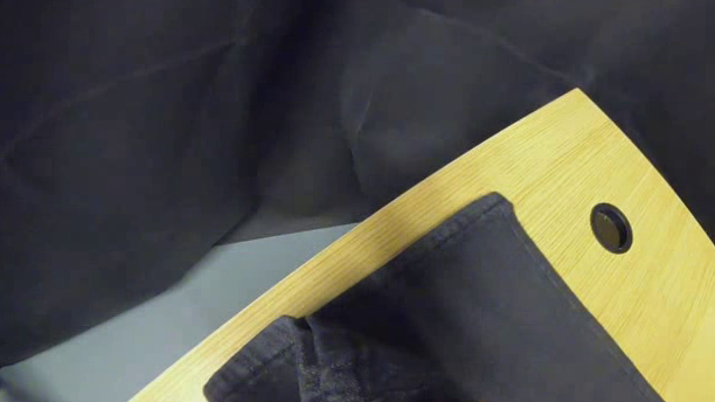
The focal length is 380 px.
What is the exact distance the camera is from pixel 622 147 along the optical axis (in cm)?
41.9

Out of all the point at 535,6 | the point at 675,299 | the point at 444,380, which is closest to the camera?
the point at 444,380

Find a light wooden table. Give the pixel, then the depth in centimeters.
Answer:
[685,312], 29.5 centimeters

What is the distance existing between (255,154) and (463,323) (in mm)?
654

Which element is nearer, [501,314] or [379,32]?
[501,314]

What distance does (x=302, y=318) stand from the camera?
245 millimetres

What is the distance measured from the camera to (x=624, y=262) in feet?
1.04

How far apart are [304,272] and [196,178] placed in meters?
0.52

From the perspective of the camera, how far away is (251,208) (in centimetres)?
97.9

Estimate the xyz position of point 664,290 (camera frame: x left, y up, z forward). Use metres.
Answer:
(-0.343, -0.108, 0.307)

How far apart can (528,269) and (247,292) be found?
932 millimetres

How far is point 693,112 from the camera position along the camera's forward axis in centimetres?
38.0

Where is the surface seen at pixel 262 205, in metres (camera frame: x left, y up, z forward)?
(0.261, -0.007, 1.000)

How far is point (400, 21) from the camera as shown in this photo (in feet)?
2.04

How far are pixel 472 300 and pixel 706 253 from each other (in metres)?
0.41

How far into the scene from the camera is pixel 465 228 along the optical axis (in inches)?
11.91

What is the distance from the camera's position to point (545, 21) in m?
0.51

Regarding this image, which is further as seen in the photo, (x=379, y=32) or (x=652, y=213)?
(x=379, y=32)
